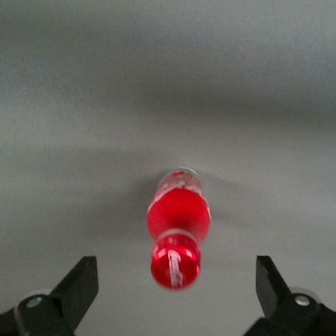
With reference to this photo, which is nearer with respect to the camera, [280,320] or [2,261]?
[280,320]

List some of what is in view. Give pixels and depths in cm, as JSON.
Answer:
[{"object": "bottle", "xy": [177, 213], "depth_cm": 18.0}]

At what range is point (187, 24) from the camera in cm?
29.2

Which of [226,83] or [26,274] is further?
[26,274]

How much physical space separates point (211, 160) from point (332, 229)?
0.17 meters

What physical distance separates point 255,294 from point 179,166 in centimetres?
19.0

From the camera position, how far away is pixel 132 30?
0.30 meters

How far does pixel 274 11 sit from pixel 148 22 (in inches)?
5.45

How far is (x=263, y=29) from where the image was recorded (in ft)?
0.94

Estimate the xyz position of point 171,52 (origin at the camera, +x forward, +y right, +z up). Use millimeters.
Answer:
(298, 5, 127)

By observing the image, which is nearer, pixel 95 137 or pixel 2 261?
pixel 95 137

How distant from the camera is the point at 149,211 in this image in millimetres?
200

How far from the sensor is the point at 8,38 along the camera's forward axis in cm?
30.7

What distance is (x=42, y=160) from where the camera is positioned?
32.5 centimetres

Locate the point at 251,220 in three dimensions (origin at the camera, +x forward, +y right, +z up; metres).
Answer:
(0.320, 0.102, -0.064)

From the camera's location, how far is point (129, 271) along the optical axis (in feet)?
1.10

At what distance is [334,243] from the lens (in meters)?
0.32

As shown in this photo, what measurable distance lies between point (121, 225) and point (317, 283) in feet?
0.85
